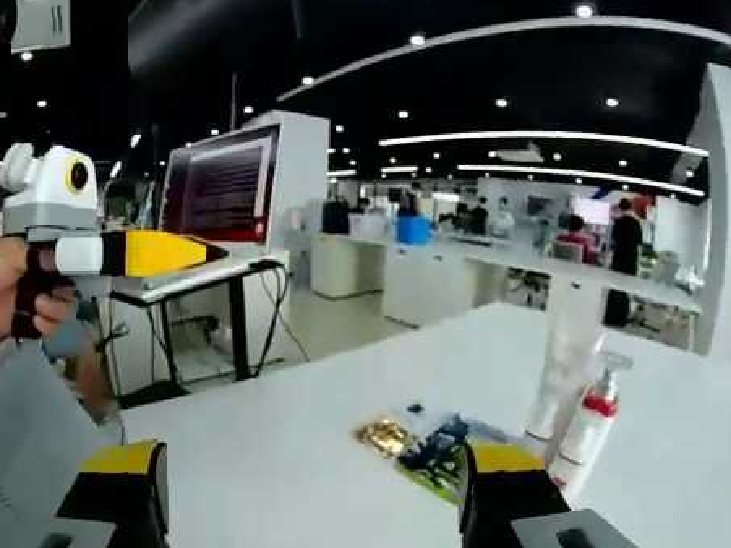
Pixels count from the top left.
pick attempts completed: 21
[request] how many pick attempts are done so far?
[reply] 21 pick attempts have been completed.
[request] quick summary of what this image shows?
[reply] A gripper camera view of a white table with some shiny packets and a white and red bottle on it, in a busy open office with people in the background.
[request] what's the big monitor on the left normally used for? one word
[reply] Displaying
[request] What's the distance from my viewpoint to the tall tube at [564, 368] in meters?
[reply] 0.28
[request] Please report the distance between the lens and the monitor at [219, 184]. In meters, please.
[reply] 0.61
